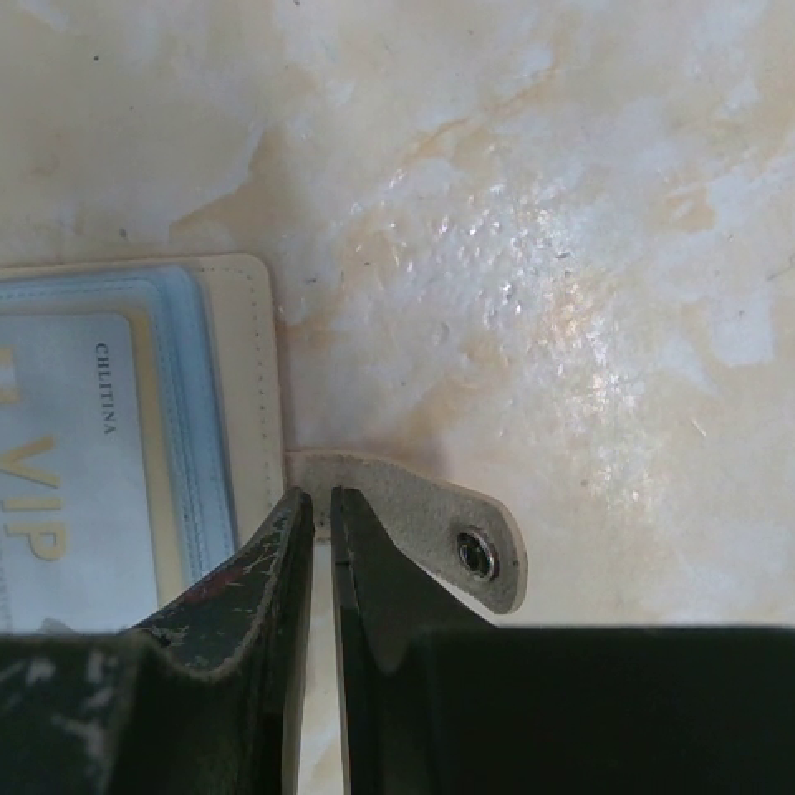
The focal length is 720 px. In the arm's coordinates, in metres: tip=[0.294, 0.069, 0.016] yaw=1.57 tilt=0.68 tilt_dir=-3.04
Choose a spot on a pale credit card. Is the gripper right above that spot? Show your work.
Pale credit card: pixel (2, 413)
Where the gripper would land: (324, 495)
Gap right in the picture ~ -0.065 m
Gap up in the picture ~ 0.019 m
Picture right, in the arm's axes = (cos(yaw), sin(yaw)) = (cos(1.57), sin(1.57)) = (0.001, 1.000)
Picture up, in the arm's axes = (-sin(yaw), cos(yaw)) = (-1.000, 0.001)
Move = gap right * picture right + gap up * picture up = -0.065 * (0.001, 1.000) + 0.019 * (-1.000, 0.001) = (-0.019, -0.065) m
New position = tip + move = (0.294, 0.069) + (-0.019, -0.065) = (0.275, 0.004) m
Distance to move = sqrt((-0.019)**2 + (-0.065)**2) = 0.068 m
Lined up (within 0.02 m)? 0.068 >= 0.02, so no
